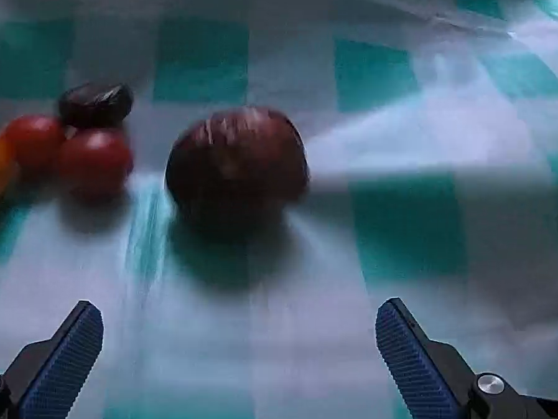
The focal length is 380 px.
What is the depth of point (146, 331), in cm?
14.6
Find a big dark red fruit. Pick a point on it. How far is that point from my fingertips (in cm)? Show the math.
Where the fingertips would meet: pixel (243, 308), depth ≈ 12.9 cm
Big dark red fruit: pixel (237, 160), depth ≈ 15.7 cm
Forward = object depth - fingertip depth = 15.7 - 12.9 = 2.8 cm
Right of the fingertips ≈ -0.2 cm
Down from the fingertips ≈ -5.4 cm
Straight-line distance = sqrt(forward^2 + right^2 + down^2) = sqrt(2.8^2 + (-0.2)^2 + (-5.4)^2) = 6.1 cm
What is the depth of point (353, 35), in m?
0.231
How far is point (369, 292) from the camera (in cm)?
17.1
